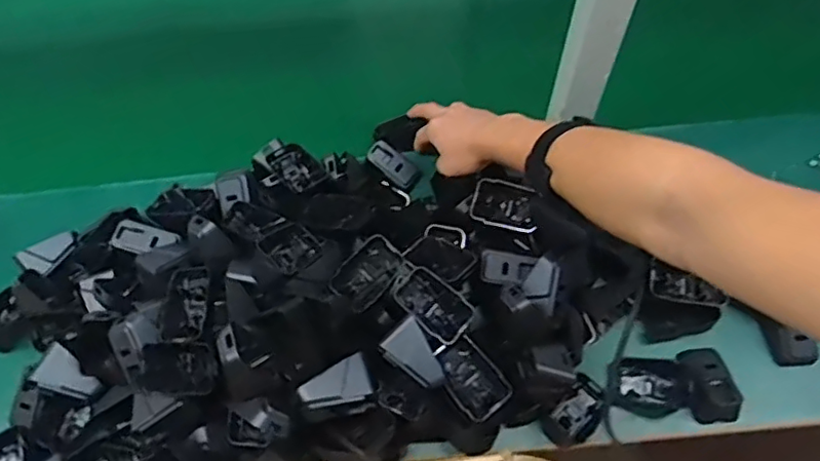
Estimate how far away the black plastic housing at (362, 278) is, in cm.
62.5
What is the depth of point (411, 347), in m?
0.561
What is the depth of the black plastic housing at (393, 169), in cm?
78.3
